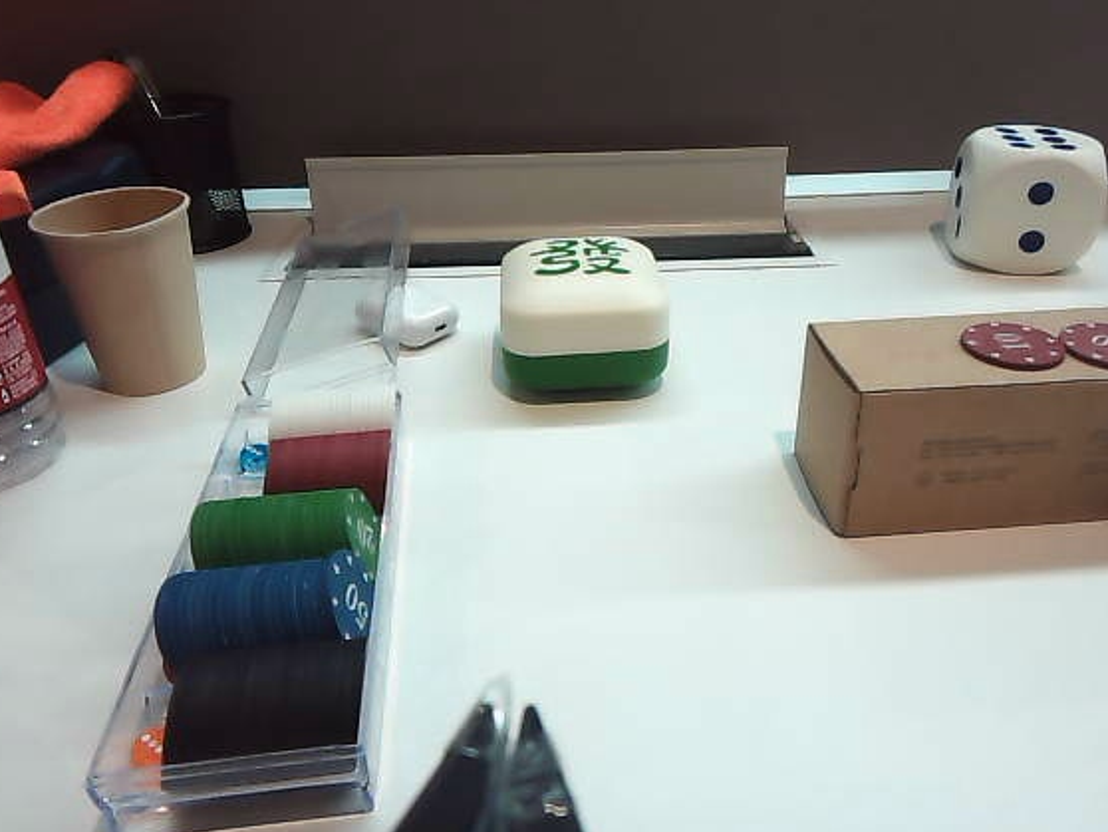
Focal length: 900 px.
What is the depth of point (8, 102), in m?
0.636
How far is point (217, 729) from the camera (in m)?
0.251
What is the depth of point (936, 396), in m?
0.342
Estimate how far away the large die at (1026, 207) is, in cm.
61.2
